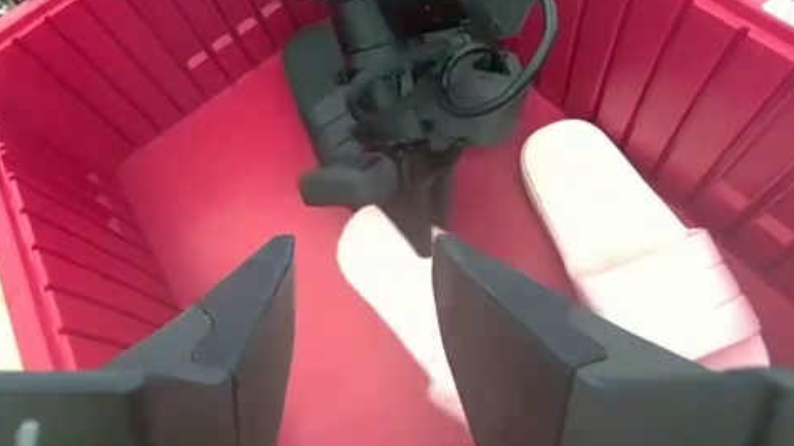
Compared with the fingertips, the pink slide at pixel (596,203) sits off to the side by 19.5 centimeters right.
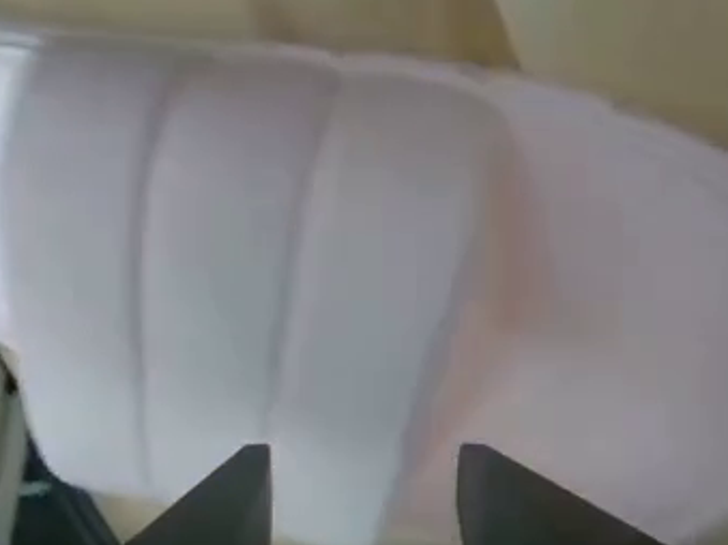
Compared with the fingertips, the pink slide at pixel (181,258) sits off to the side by 3.4 centimeters left.
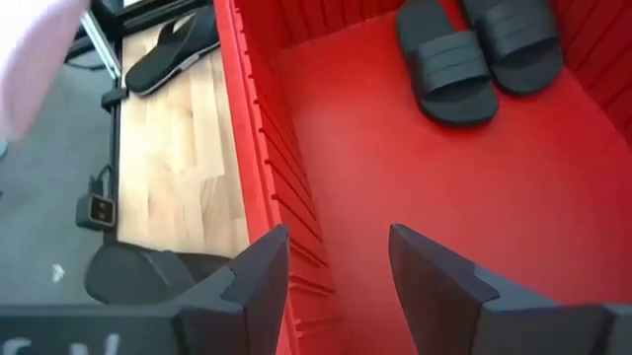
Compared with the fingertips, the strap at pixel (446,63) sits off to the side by 16.3 centimeters right.
